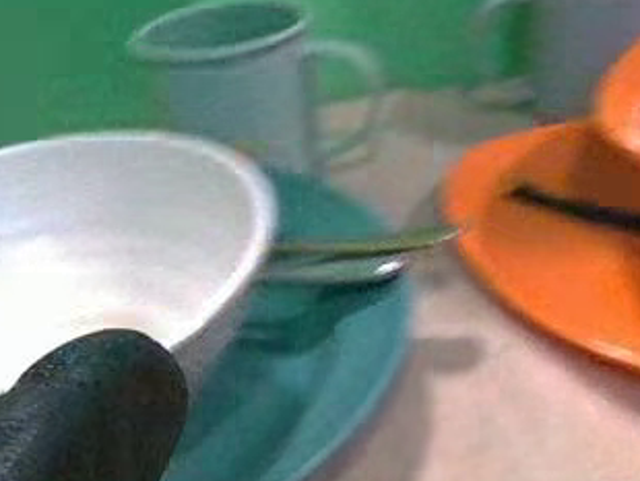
Guess how far the point at <236, 463> is from the lens. Answer in a sentence.
Along the camera's viewing axis, the point at <236, 463> is 0.25 m out.
Taking depth into account, what's the distance between the point at <135, 279> and the point at <451, 302>? Answer in a sentence.
distance from the point at <135, 279> to the point at <451, 302> is roughly 0.12 m
please estimate depth for the point at <149, 391>
Answer in a sentence.
In camera coordinates, the point at <149, 391> has a depth of 0.09 m.
